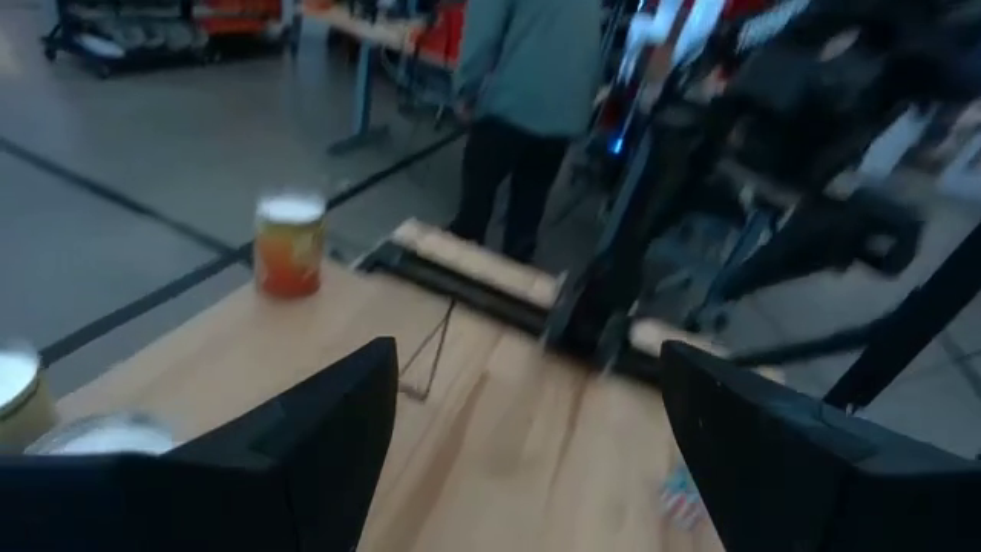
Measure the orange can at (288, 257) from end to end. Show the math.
Real size ≈ 11.0 cm
Endpoints: (286, 298), (292, 192)
Size in pixels = √((292 − 286)² + (298 − 192)²) = 106 px
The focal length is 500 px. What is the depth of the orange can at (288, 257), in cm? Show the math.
Distance from the camera = focal length × real size ÷ size in pixels = 500 × 11.0 ÷ 106 = 51.9 cm
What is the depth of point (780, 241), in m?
0.295
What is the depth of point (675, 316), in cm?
258.7
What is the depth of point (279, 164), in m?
3.017
